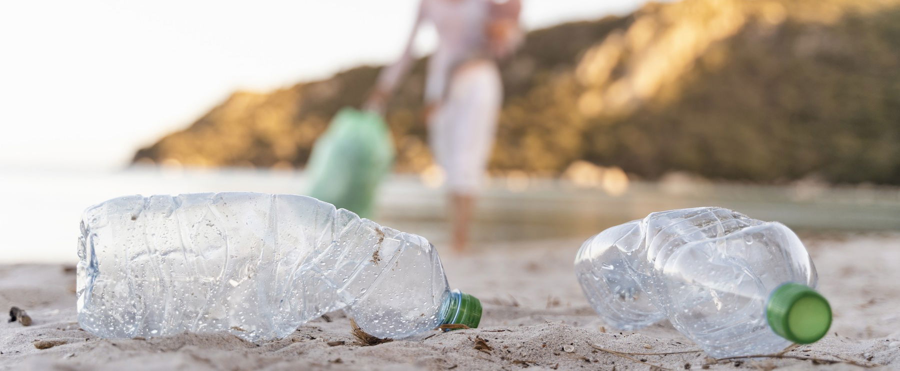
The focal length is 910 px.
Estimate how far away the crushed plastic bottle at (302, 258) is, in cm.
64.1
